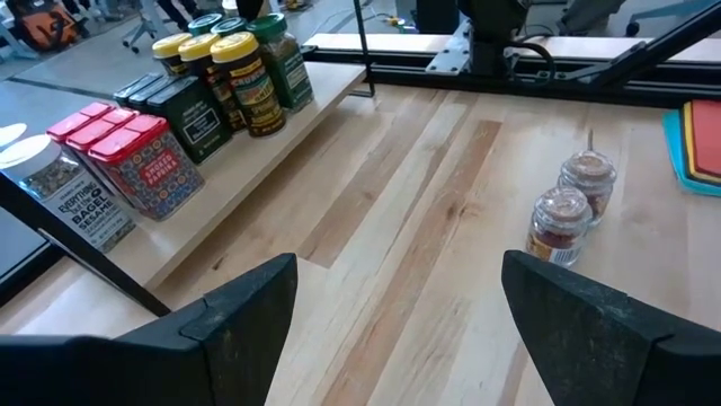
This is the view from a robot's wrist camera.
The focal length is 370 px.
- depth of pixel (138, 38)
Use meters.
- Roughly 3.886 meters from the viewpoint.
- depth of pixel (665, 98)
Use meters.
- Roughly 0.396 meters from the viewpoint.
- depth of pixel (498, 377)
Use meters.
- Roughly 0.249 meters from the viewpoint.
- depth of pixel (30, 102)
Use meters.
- Roughly 3.273 meters from the viewpoint.
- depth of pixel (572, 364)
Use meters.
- Roughly 0.076 meters from the viewpoint.
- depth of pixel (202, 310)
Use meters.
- Roughly 0.069 meters from the viewpoint.
